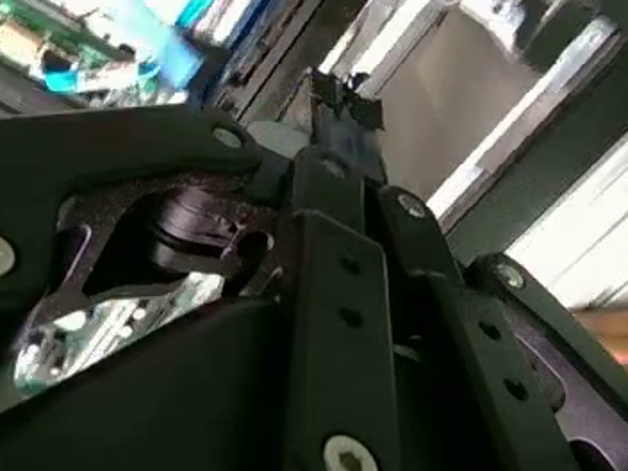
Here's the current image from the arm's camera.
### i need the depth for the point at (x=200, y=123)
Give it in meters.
0.11m

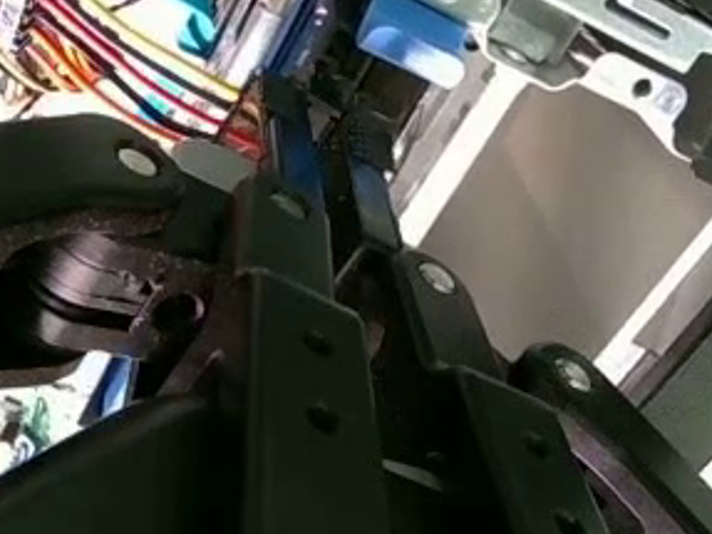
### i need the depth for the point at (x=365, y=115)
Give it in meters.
0.16m

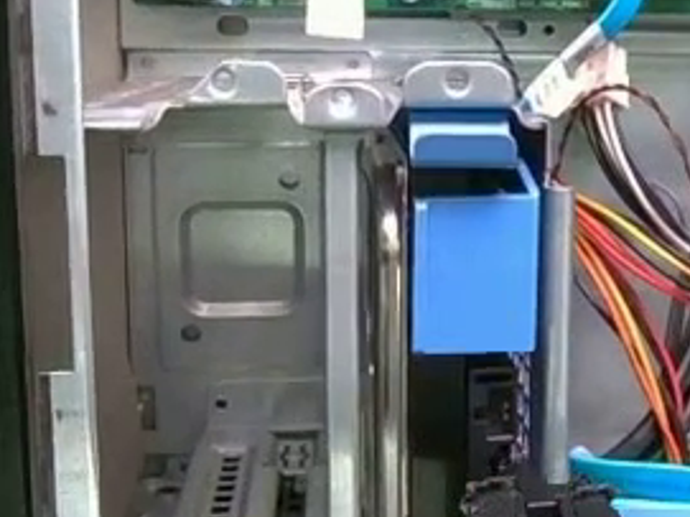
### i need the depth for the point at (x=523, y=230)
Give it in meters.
0.16m

